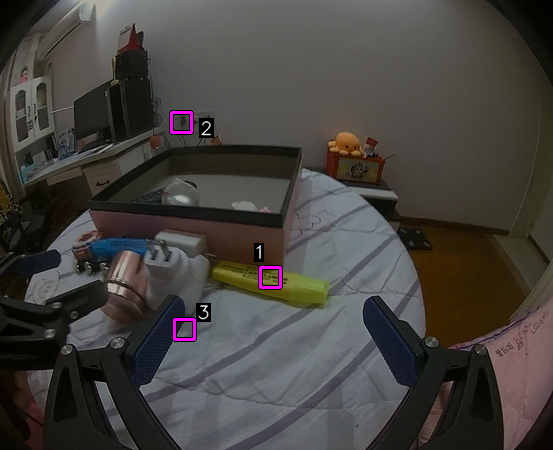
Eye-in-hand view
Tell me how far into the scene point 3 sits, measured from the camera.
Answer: Approx. 5.8 inches
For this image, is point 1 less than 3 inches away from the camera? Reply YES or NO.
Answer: NO
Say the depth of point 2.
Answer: Approx. 46.0 inches
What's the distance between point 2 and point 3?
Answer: Approx. 55.7 inches
